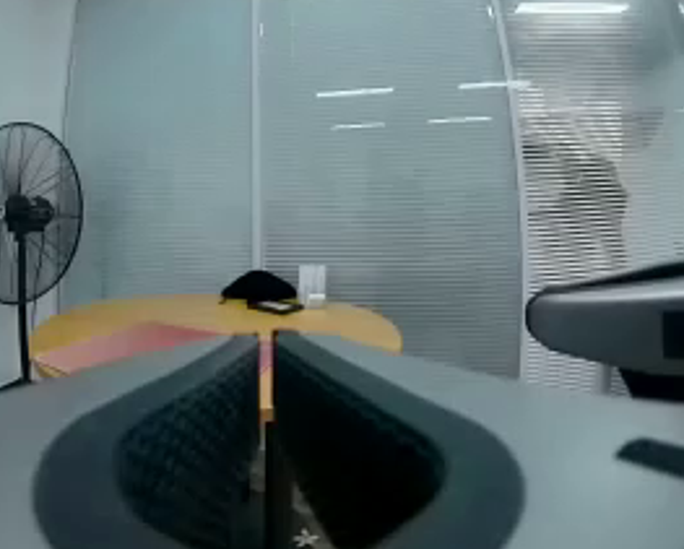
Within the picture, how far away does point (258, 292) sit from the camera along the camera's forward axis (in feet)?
4.641

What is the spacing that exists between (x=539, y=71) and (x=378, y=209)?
2.898 feet

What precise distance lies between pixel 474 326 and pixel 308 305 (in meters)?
0.702

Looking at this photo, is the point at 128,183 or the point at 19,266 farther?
the point at 128,183

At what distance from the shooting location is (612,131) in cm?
146.7

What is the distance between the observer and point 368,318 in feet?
3.968

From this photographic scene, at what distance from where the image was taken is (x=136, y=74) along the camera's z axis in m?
1.477

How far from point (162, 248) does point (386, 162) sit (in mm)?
1018

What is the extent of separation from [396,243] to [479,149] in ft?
1.619

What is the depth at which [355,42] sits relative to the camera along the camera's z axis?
1.437 meters

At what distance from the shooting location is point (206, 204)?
1.567 m

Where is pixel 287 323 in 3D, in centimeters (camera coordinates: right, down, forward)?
(-15.1, 14.2, 114.1)

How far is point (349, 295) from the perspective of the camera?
1607mm

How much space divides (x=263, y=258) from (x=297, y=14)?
1.068m

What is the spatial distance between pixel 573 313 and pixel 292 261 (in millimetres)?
1454

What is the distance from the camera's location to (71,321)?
0.958 m

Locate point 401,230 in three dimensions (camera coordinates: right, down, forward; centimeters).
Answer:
(23.4, -16.6, 156.0)

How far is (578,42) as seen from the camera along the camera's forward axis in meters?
1.407

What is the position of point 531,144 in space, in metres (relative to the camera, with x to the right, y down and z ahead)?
(0.774, -0.473, 1.487)
